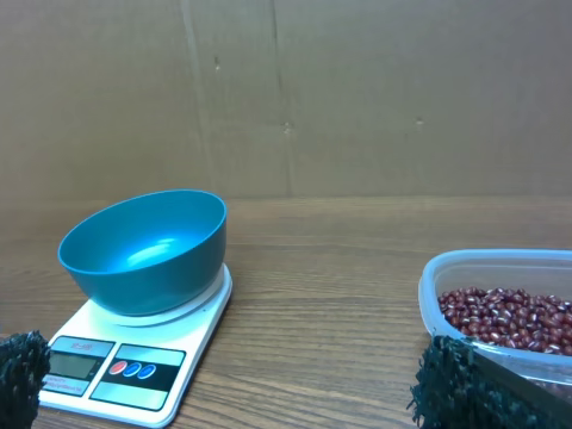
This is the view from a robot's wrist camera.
If only the left half of the picture were blacked out, would the blue bowl seen at (x=141, y=255) be mostly blacked out too? yes
What sign is the blue bowl seen at (x=141, y=255)'s horizontal offset from centre if leftward counts as positive, positive or negative? positive
To keep a napkin apart from the white scale seen at (x=125, y=358), which side of the photo, left or right, should it be placed on? right
